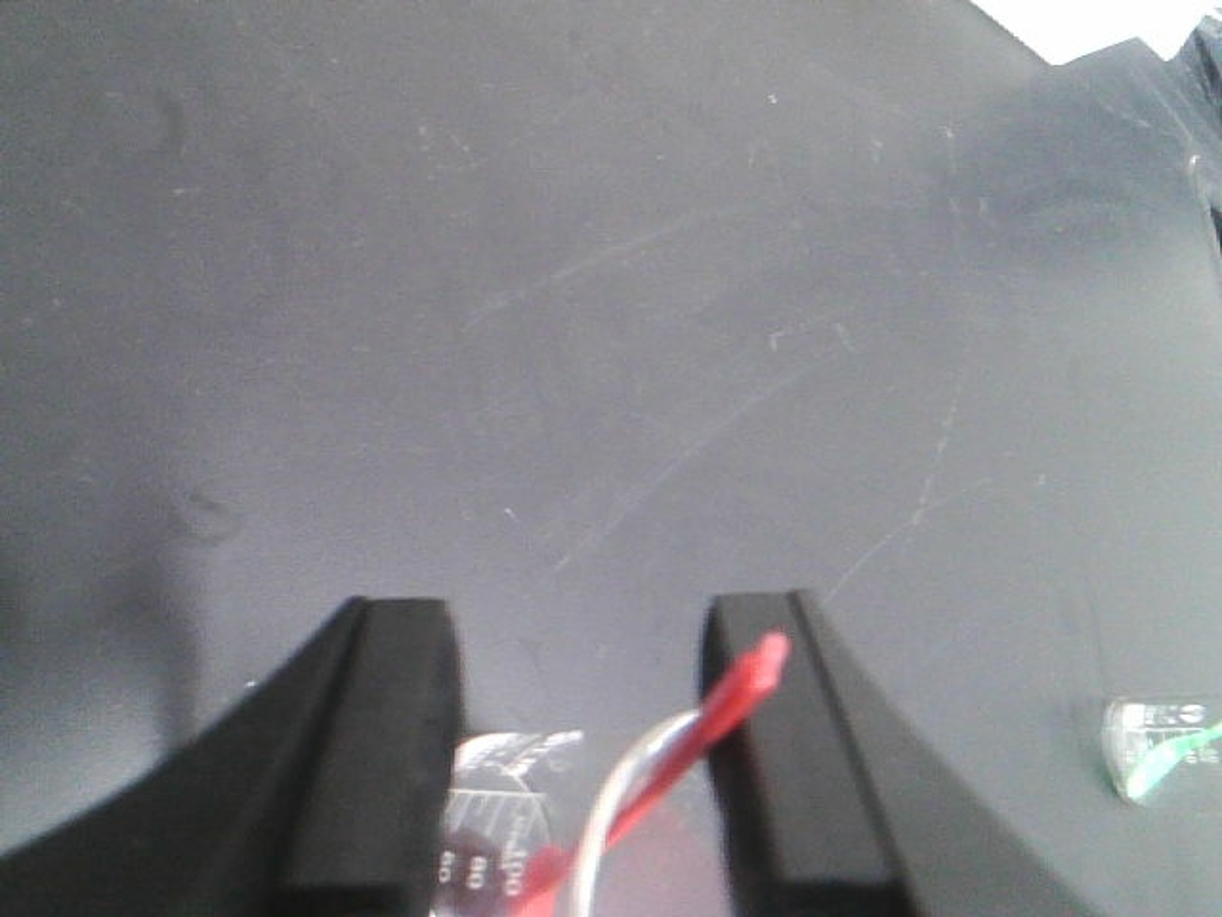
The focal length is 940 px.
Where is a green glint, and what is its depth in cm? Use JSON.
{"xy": [1169, 753], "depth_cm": 36.7}
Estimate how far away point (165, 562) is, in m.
0.177
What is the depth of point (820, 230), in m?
0.351
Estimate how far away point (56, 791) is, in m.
0.157
